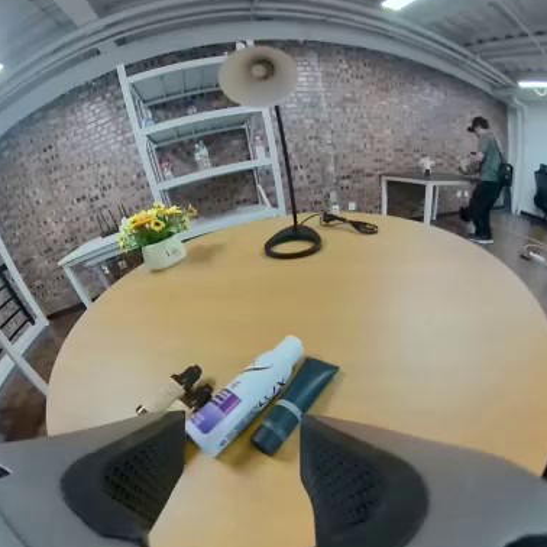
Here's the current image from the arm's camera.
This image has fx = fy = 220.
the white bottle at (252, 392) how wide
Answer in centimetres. I'd say 3.8 cm.
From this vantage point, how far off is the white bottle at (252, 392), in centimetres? Close to 18.6 cm.
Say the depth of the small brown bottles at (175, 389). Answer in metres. Around 0.214 m.
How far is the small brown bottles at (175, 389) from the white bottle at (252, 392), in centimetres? That's roughly 8.5 cm.
